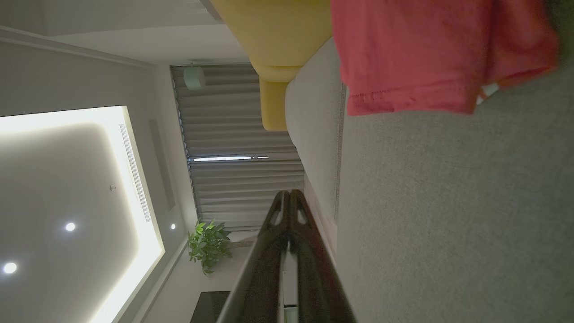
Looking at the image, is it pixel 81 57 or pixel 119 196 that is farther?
pixel 119 196

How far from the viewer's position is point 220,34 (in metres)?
1.77

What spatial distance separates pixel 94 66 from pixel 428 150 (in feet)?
10.31

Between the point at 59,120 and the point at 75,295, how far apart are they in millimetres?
1742

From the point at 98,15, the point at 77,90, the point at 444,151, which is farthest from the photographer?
the point at 77,90

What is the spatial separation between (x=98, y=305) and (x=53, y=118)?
6.734 feet

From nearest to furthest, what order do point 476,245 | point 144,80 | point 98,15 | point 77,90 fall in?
point 476,245
point 98,15
point 77,90
point 144,80

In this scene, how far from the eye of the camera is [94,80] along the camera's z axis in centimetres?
220.3

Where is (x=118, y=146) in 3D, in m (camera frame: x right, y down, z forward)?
(-2.141, -0.422, 2.765)

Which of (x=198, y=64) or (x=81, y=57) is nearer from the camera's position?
(x=81, y=57)

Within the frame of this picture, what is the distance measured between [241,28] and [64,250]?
2.71m

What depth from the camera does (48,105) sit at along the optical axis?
5.717 ft

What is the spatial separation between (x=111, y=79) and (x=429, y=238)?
10.918ft

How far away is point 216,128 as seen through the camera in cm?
366.9

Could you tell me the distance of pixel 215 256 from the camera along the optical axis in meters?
3.43

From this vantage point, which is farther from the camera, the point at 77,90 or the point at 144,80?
the point at 144,80

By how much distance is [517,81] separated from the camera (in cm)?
9.5

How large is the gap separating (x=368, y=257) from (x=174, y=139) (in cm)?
395.5

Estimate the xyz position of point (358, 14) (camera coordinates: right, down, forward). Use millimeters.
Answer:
(53, -122, 161)

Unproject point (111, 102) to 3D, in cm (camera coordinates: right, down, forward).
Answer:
(-199.6, -87.2, 245.4)

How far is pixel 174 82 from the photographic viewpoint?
11.090 ft

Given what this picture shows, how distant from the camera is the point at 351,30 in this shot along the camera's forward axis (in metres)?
0.18

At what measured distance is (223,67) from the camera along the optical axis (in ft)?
11.00
